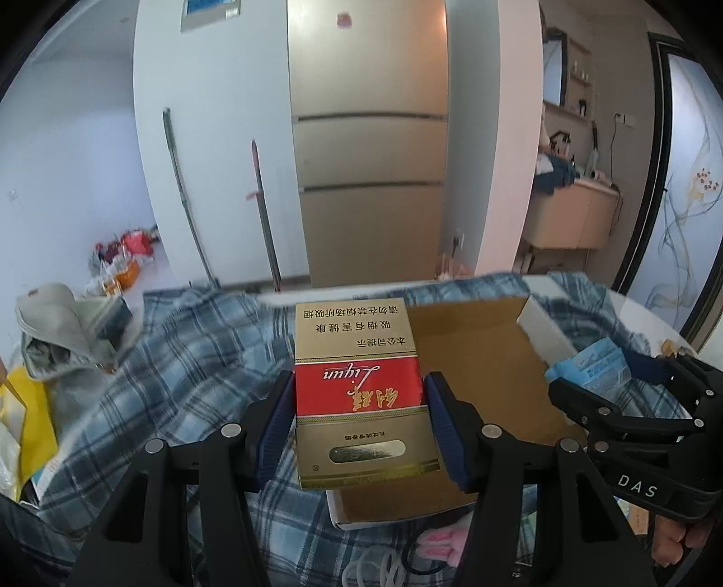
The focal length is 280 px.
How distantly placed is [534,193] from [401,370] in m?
1.39

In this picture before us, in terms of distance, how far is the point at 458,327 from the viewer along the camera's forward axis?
285 millimetres

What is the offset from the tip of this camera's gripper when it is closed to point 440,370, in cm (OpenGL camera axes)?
(7.5, -2.7, -12.2)

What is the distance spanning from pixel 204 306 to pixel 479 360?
311mm

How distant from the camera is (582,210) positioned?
1.07 m

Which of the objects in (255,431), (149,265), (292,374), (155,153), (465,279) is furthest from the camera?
(149,265)

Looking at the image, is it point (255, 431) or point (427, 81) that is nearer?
point (255, 431)

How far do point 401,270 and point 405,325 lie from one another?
39.06 inches

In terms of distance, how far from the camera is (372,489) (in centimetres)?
14.7

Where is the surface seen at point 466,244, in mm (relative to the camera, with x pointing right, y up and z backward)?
(529, 302, -1313)

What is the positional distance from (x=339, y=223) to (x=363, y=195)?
0.13 meters

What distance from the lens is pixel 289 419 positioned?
0.10 metres

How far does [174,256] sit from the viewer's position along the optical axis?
4.620 ft

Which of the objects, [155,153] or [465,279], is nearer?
[465,279]

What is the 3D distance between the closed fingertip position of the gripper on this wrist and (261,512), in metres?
0.13

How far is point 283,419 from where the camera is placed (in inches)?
3.67

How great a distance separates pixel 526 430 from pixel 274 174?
1.43 m

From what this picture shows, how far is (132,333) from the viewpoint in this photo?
0.950 ft

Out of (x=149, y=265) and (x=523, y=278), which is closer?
(x=523, y=278)

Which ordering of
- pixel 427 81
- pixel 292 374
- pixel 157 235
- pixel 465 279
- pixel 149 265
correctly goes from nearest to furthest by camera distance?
1. pixel 292 374
2. pixel 465 279
3. pixel 427 81
4. pixel 149 265
5. pixel 157 235

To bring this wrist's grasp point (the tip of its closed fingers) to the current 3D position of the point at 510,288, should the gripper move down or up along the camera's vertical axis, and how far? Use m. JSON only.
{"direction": "up", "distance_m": 0.059}

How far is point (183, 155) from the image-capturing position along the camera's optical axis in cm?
106.9

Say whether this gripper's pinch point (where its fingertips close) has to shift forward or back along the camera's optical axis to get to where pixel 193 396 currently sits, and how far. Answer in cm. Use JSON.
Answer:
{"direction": "forward", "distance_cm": 7.1}

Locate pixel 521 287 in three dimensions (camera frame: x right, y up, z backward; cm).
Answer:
(23.7, 2.5, -36.4)

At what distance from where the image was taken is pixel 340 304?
0.449ft

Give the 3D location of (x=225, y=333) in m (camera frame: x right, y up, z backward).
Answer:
(-0.150, -0.031, -0.280)

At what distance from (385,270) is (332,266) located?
0.686 feet
